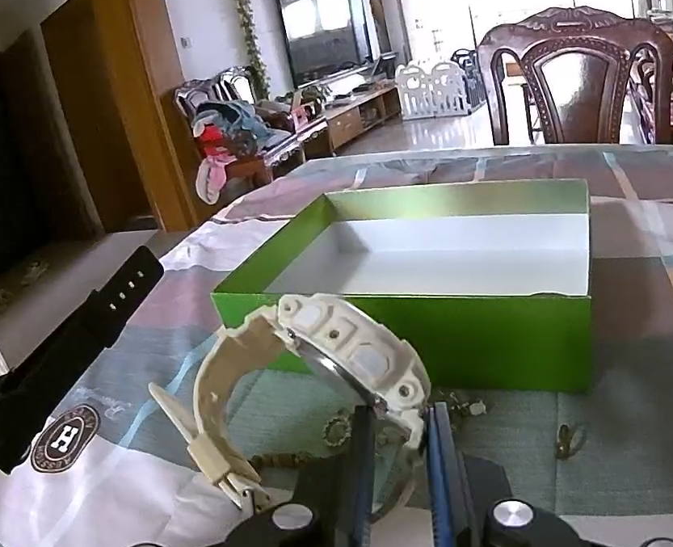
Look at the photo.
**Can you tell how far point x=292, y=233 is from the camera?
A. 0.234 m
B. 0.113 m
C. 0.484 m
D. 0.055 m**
C

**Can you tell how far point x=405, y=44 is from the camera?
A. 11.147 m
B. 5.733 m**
B

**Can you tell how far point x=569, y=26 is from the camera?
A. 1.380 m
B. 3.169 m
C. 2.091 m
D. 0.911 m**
D

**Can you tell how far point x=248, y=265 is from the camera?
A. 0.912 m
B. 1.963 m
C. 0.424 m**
C

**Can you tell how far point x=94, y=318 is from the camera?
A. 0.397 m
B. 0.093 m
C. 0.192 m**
C

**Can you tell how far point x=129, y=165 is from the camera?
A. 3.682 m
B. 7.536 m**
A

